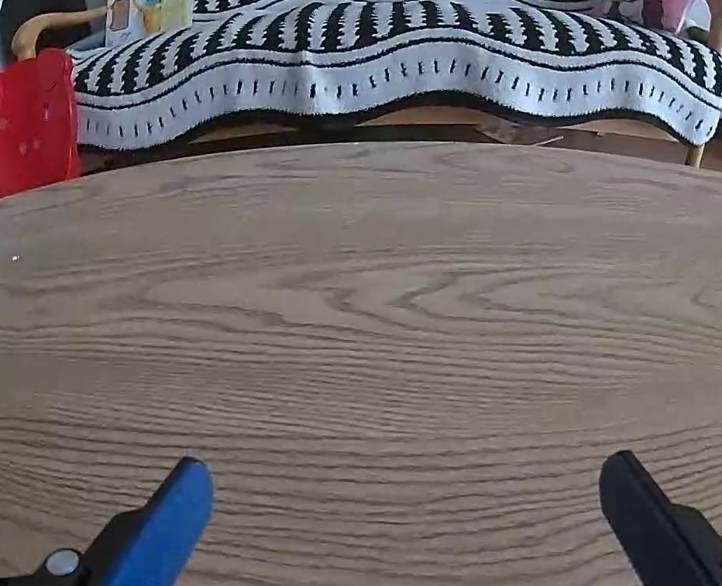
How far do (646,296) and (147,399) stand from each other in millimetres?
283

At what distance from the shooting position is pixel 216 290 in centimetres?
27.6

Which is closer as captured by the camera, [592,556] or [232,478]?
[592,556]

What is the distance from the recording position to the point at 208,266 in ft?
0.969

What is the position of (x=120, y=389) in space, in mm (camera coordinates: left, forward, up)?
(128, 224, -48)

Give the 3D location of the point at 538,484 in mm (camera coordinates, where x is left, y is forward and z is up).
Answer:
(-71, 171, -76)

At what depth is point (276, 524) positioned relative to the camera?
0.168 metres

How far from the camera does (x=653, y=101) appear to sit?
2.599 ft

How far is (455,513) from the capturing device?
166 millimetres

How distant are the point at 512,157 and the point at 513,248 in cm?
13.3

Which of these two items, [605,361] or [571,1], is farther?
[571,1]

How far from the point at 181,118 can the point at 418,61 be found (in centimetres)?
47.5

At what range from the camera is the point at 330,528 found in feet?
0.544

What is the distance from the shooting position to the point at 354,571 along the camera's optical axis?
15.2 centimetres

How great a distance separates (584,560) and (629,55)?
94.9 cm

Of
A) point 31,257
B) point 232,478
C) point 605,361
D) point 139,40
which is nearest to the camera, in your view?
point 232,478

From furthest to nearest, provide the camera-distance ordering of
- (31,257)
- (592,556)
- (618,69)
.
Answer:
1. (618,69)
2. (31,257)
3. (592,556)

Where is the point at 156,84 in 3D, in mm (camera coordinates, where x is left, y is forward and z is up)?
(417, 835, 423)

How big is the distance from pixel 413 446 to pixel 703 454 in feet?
0.446

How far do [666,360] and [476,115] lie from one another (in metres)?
0.756

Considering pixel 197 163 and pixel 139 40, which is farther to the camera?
pixel 139 40

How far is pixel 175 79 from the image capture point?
83.2 cm

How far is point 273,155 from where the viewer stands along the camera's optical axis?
1.341ft
